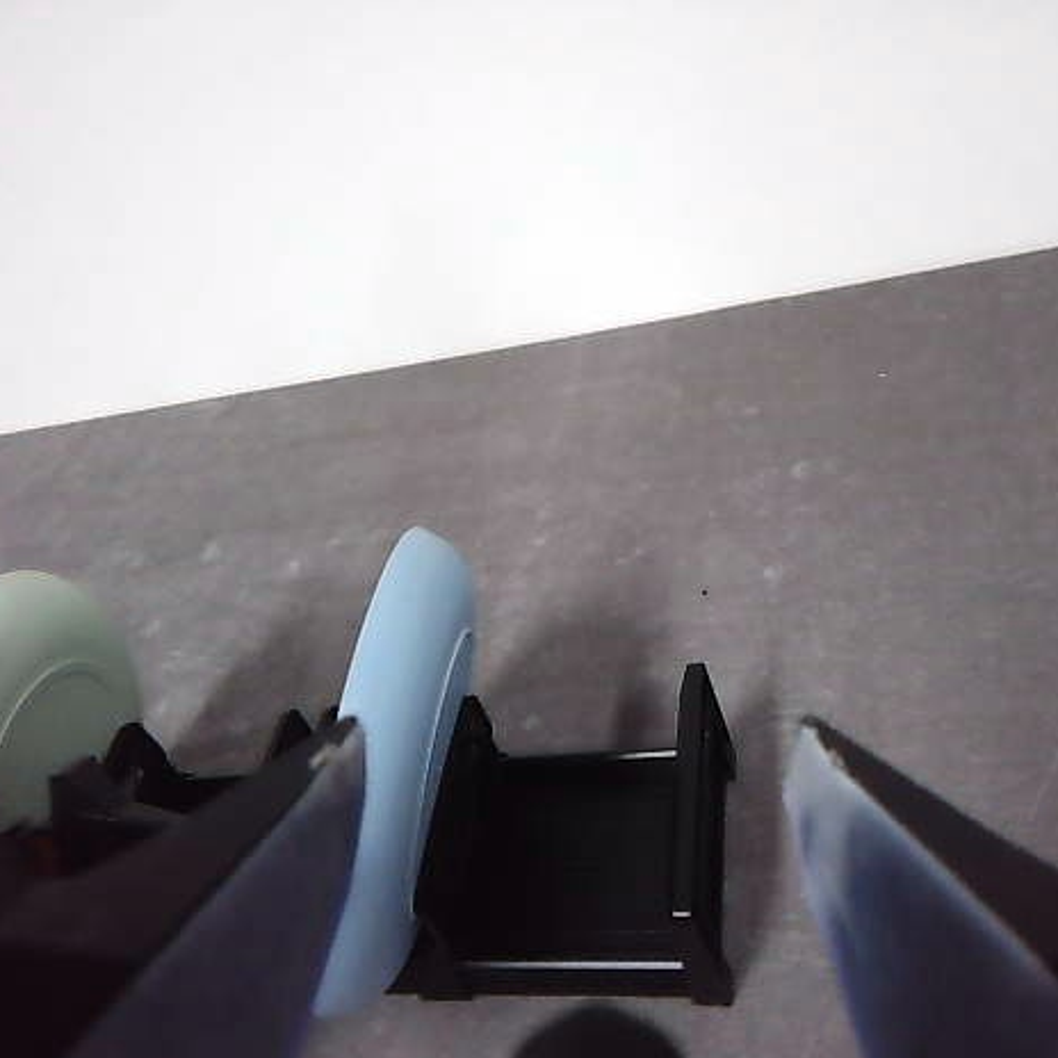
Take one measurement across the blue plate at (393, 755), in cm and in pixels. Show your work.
True size: about 18.4 cm
Edge pixels: (333, 1015), (439, 539)
Apparent size = sqrt((439 - 333)^2 + (1015 - 539)^2) = 488 px
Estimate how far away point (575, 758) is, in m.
0.51
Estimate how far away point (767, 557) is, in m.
0.59
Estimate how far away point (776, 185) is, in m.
0.72
